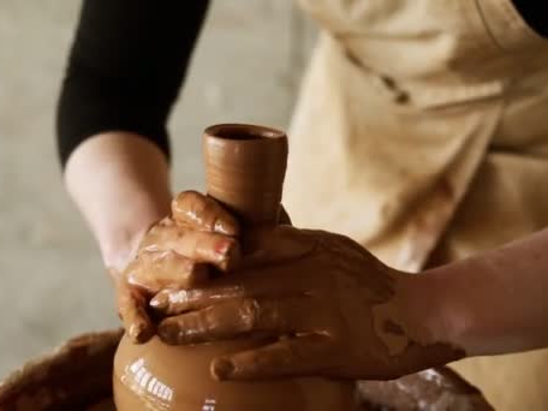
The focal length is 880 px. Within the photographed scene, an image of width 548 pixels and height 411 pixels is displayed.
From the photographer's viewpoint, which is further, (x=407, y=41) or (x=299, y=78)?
(x=299, y=78)

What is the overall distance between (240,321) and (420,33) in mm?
573

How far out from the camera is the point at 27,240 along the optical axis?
234 centimetres

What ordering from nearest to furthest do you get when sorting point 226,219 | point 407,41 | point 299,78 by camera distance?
point 226,219 → point 407,41 → point 299,78

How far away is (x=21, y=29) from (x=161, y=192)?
1140 mm

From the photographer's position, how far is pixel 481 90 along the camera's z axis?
3.93 feet

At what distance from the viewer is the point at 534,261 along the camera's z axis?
858 millimetres

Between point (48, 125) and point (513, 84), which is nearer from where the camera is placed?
point (513, 84)

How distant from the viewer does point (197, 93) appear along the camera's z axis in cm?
217

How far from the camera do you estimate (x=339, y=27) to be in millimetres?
1228

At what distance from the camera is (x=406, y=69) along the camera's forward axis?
3.98 ft

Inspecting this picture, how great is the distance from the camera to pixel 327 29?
129 cm

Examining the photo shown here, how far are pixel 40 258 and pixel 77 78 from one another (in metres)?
1.10

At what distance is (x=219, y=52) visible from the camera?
2.15m

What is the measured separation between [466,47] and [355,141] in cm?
25

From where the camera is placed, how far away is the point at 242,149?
0.72m

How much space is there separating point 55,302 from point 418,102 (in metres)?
1.44

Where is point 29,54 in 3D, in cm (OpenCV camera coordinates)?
(-61, -38, 218)

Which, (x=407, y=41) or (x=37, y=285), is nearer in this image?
(x=407, y=41)

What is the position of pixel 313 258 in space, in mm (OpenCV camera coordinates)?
(33, 46, 752)

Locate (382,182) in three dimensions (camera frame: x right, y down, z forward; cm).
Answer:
(16, -3, 128)

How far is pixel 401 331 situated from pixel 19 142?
1.68m

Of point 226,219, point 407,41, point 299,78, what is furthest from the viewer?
point 299,78
